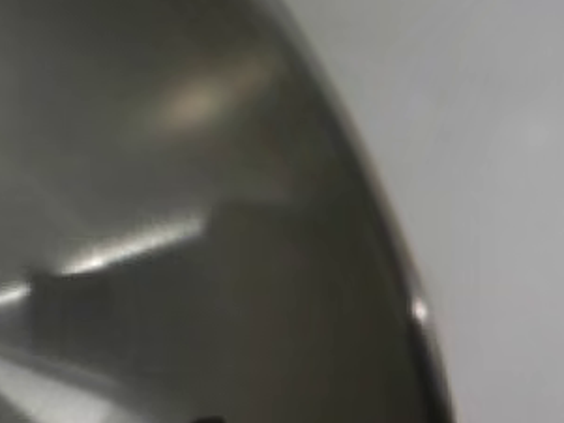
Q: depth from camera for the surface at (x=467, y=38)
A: 8.6 in.
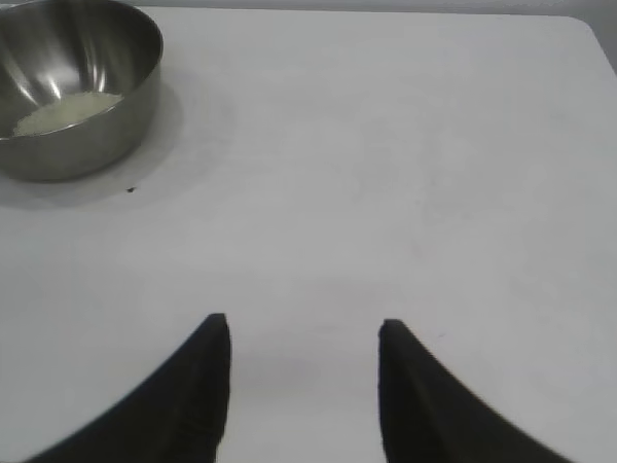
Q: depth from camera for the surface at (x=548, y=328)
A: 13.9 in.
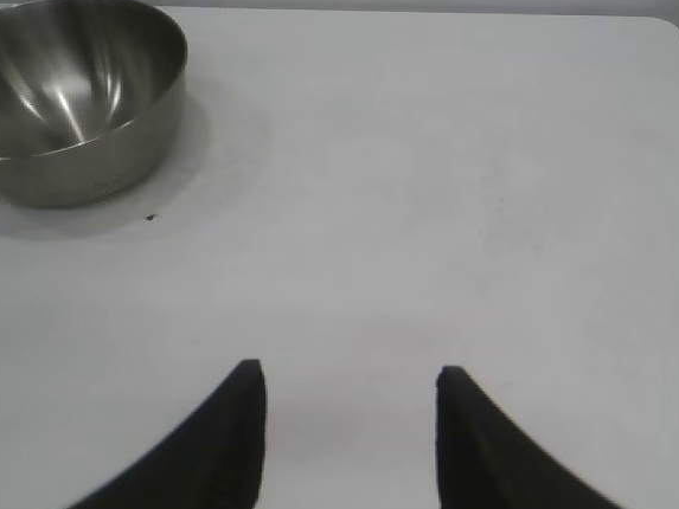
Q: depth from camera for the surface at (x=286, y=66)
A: 23.6 in.
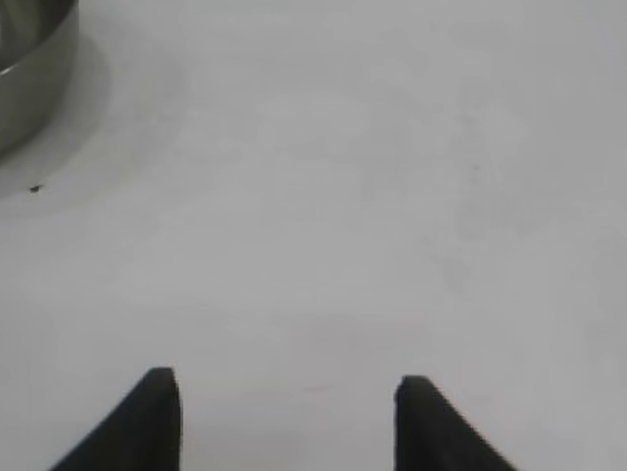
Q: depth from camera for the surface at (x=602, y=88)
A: 19.0 in.
